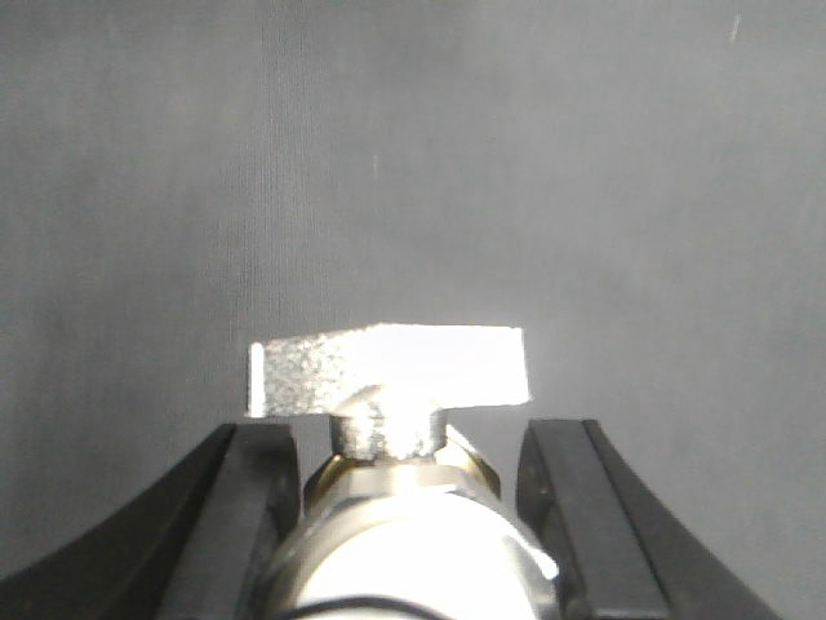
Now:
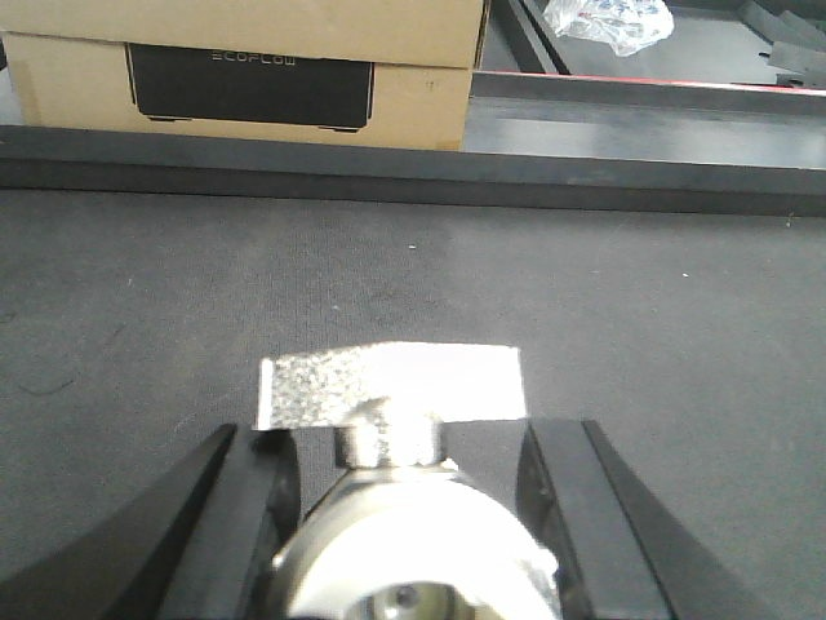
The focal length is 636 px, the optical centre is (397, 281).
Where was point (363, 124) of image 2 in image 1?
out of view
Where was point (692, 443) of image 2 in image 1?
[722, 214]
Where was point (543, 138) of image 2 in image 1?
out of view
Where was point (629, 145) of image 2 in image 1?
out of view
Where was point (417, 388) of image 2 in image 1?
moved
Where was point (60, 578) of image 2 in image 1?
on the gripper
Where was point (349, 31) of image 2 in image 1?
out of view
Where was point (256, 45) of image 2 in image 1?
out of view
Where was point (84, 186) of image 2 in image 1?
out of view
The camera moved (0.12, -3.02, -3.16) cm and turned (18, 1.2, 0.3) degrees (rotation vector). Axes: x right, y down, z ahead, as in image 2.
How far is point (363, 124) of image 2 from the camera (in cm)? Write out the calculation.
In image 1: out of view, so can't triangulate
Estimated depth ≈ 71.8 cm
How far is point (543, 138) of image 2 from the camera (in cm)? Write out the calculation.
In image 1: out of view, so can't triangulate
Estimated depth ≈ 83.3 cm
